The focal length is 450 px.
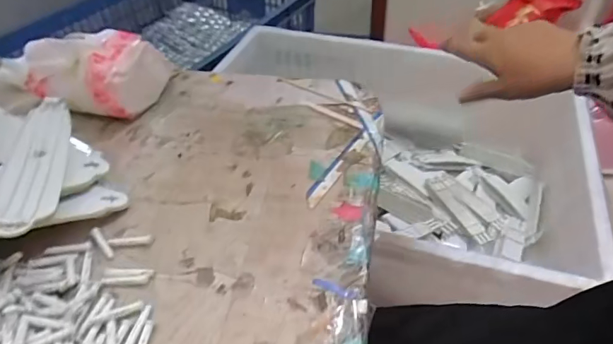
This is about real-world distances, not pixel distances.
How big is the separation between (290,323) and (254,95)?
0.32 meters

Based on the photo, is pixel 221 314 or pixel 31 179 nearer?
pixel 221 314

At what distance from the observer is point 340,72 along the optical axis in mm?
1350

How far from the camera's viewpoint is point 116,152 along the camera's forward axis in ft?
1.66

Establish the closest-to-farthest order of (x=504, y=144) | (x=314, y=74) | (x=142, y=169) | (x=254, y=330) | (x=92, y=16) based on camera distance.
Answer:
1. (x=254, y=330)
2. (x=142, y=169)
3. (x=504, y=144)
4. (x=314, y=74)
5. (x=92, y=16)

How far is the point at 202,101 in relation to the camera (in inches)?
22.66

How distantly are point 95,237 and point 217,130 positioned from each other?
0.18 metres

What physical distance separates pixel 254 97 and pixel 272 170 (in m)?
0.14

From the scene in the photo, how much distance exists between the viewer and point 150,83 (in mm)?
566

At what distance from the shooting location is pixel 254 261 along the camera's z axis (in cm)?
38.9

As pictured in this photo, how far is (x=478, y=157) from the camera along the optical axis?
3.730ft

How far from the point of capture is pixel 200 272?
0.39m

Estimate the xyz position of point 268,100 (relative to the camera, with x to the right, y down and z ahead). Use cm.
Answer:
(-4.8, -9.1, 56.4)

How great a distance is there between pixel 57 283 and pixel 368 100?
0.38 meters

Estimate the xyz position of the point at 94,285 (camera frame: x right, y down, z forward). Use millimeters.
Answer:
(-172, 92, 370)

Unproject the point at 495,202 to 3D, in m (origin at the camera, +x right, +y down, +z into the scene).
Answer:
(0.444, 0.071, 1.044)

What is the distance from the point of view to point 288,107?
553 millimetres

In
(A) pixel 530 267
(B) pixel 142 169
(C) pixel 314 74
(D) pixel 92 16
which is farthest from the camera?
(D) pixel 92 16

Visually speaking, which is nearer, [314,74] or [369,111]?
[369,111]

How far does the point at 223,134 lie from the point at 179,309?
22.1 cm

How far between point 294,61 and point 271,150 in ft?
2.77

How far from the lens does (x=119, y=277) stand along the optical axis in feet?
1.26
